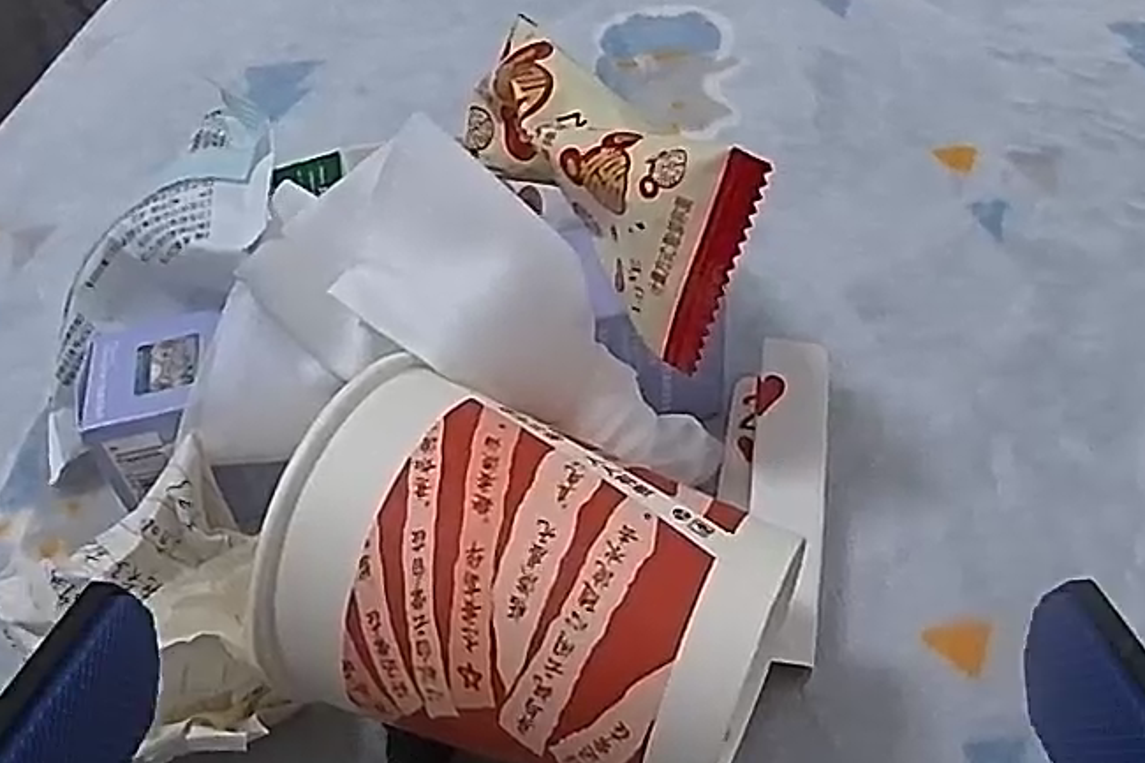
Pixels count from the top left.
If a gradient fades the image to black at its top edge, which of the snack wrapper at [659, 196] or the red-and-white paper cup would be dimmed more? -> The snack wrapper
To push the snack wrapper toward the red-and-white paper cup, which side of the snack wrapper does my hand go on, right or left, from the camera's view? -> Right
